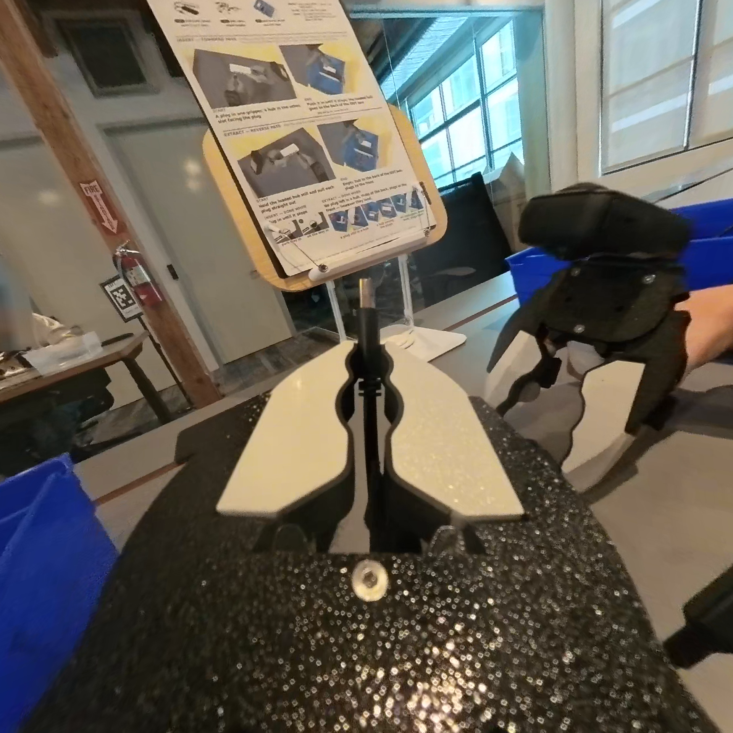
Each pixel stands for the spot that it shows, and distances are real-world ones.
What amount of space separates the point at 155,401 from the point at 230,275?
2.169 m

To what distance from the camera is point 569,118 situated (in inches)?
133.21

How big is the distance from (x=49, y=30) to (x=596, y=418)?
4.433 metres

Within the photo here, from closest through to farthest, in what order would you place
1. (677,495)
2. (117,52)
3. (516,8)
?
1. (677,495)
2. (117,52)
3. (516,8)

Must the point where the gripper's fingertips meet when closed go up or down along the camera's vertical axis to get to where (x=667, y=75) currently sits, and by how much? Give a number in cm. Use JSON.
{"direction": "up", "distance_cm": 265.5}

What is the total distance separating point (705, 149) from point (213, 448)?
14.928 feet

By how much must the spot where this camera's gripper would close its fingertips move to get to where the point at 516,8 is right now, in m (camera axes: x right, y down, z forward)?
(1.411, -3.354, 2.745)

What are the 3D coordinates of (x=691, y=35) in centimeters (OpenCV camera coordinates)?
(277.0, -281.5, 261.7)

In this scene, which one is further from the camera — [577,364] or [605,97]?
[605,97]

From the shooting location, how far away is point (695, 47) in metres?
2.630

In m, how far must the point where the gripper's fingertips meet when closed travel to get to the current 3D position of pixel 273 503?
0.090

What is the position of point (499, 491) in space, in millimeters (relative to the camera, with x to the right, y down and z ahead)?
(29, 28, 68)

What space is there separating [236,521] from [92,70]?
4269 millimetres

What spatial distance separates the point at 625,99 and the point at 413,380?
15.707ft

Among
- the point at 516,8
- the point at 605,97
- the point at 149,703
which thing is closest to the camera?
the point at 149,703

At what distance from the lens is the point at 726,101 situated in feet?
8.556

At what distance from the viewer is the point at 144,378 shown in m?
1.695

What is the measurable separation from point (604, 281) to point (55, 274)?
4083 millimetres

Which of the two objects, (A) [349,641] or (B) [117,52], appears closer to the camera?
(A) [349,641]

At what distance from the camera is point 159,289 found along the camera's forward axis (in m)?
2.078

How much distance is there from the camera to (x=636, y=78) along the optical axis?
2974mm

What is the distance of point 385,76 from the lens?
4.247 metres

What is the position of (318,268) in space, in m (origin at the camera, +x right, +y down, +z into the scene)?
(-0.066, -0.133, 0.418)

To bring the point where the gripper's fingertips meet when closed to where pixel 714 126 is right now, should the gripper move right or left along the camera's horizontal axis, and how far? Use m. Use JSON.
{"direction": "right", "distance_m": 3.066}

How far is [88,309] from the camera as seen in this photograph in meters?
2.988

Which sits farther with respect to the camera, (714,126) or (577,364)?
(714,126)

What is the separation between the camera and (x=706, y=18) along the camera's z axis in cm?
252.5
